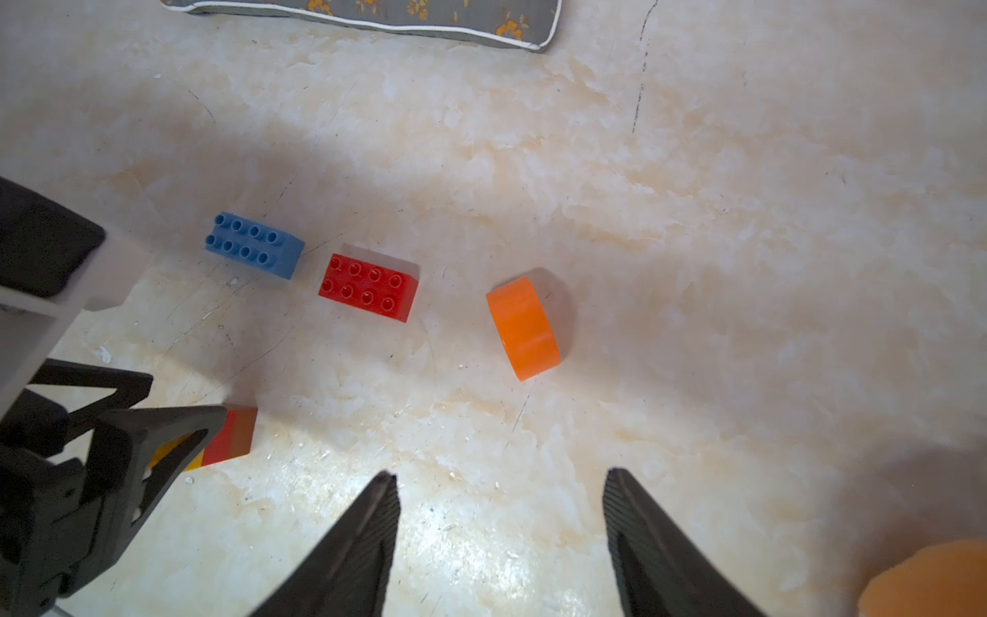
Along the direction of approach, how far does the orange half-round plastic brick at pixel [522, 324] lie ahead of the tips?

About 5.2 inches.

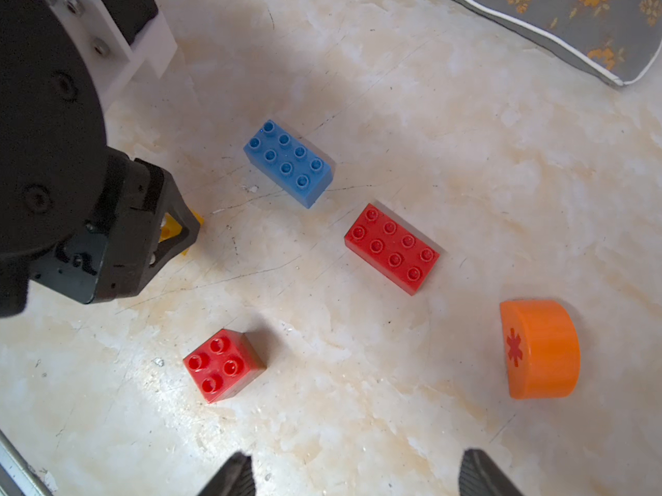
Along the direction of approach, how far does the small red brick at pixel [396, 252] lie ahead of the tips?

About 6.9 inches.

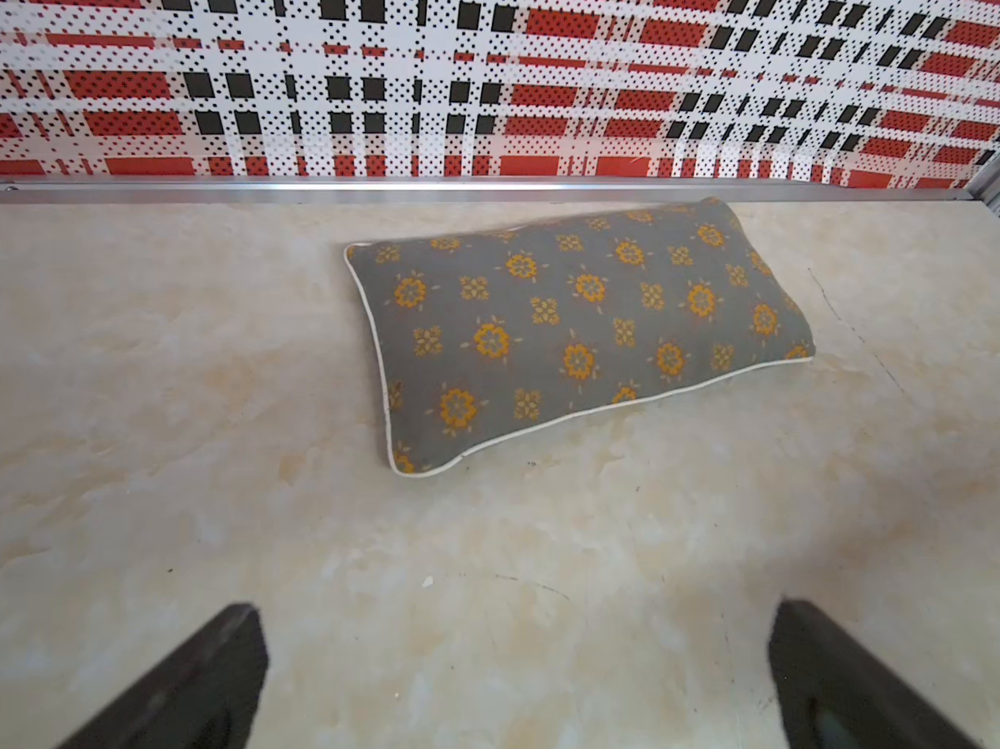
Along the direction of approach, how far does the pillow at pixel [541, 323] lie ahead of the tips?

About 10.6 inches.

